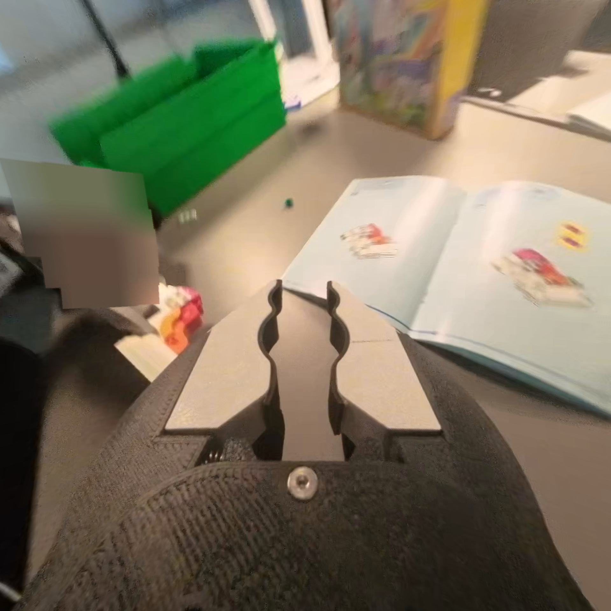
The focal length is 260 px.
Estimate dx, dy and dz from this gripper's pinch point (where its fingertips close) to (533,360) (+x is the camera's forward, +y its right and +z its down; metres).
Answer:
(0.004, 0.140, 0.047)

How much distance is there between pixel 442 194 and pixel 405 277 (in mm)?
107

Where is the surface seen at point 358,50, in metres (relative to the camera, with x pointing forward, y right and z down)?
(0.331, 0.068, -0.330)

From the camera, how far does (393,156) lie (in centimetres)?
31.6

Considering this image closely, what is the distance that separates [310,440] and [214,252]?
220mm

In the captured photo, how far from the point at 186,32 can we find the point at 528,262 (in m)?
2.719

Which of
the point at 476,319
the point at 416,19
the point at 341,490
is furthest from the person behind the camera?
the point at 416,19

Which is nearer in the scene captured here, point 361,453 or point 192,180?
point 361,453

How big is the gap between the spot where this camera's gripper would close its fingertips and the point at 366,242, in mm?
110

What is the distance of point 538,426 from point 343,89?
1.557 feet

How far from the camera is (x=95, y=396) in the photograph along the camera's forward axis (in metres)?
0.219

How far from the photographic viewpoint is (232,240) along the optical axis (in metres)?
0.294

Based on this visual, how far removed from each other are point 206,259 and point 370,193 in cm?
19.6

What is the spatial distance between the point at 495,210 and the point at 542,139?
0.446 ft

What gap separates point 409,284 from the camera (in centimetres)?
20.6

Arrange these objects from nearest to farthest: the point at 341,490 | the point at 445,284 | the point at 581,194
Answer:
the point at 341,490 → the point at 445,284 → the point at 581,194

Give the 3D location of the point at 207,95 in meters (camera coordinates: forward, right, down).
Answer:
(0.313, -0.119, -0.256)

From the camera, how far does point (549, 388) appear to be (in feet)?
0.507

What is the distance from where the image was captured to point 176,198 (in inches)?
13.71

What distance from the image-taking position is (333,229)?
0.868ft

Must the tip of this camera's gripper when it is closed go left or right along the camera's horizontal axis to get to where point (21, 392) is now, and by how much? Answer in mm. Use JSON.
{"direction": "left", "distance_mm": 256}

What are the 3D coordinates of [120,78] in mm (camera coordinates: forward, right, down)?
(722, -520, -639)

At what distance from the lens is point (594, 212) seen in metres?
0.212

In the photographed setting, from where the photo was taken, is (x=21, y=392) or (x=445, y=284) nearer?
(x=445, y=284)

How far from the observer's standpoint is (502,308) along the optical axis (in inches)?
7.06

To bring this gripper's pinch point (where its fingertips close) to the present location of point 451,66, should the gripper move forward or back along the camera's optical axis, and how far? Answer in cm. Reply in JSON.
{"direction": "forward", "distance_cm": 11.1}

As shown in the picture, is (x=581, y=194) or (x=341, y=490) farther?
(x=581, y=194)
